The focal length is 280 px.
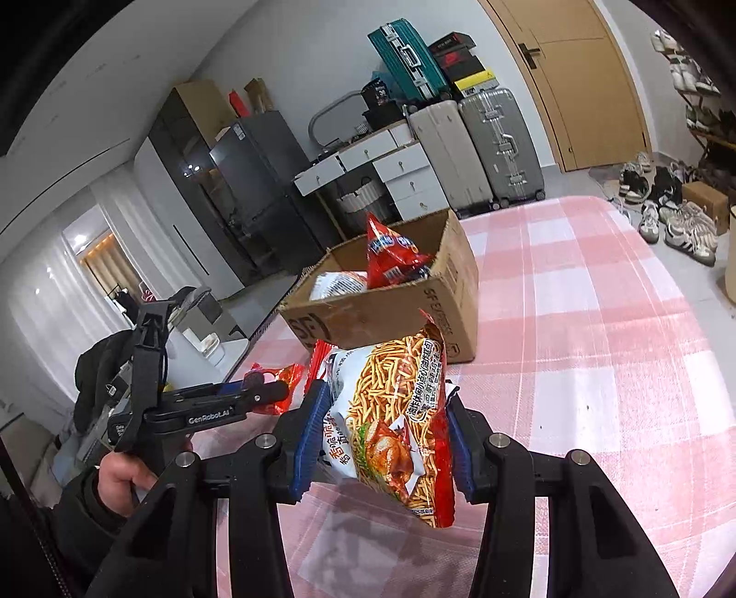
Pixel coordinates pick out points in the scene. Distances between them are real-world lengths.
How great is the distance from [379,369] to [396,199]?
2.142 metres

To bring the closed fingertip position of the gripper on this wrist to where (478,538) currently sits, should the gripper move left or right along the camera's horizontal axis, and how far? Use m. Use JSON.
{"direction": "right", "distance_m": 0.070}

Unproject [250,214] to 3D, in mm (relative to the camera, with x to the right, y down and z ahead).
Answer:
(-1318, -1049, 2510)

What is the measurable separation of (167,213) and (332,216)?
8.237 ft

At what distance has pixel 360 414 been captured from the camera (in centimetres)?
10.0

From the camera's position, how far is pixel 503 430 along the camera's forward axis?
21.2cm

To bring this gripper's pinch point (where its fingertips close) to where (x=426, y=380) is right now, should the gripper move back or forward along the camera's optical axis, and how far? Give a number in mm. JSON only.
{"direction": "back", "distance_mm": 22}

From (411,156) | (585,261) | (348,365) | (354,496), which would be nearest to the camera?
(348,365)

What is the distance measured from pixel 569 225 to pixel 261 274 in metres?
3.343

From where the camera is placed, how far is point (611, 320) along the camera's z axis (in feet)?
0.736

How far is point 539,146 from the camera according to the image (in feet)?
5.748

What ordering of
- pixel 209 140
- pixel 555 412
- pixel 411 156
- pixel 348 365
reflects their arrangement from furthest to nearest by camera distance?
pixel 209 140
pixel 411 156
pixel 555 412
pixel 348 365

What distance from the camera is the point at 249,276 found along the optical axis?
10.844ft

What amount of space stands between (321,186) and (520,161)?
5.021 ft

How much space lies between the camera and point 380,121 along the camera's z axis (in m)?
1.704

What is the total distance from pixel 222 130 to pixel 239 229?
1.163 meters

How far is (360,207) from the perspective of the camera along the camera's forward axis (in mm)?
2149

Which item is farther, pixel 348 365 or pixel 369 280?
pixel 369 280

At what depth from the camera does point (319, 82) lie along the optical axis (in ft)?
6.012

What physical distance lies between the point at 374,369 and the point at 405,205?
2.141 metres

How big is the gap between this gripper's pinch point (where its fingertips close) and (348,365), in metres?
0.024

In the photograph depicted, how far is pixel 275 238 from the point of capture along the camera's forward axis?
2620 millimetres

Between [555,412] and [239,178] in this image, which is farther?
[239,178]

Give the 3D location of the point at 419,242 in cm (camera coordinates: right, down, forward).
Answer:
(5.5, -10.8, 39.2)

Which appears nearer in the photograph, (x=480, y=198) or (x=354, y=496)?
(x=354, y=496)

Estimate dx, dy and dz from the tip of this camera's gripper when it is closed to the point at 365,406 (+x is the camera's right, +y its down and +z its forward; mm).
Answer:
(-7, -4, -27)

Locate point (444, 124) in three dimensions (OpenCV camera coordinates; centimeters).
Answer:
(41.7, -127.8, 151.1)
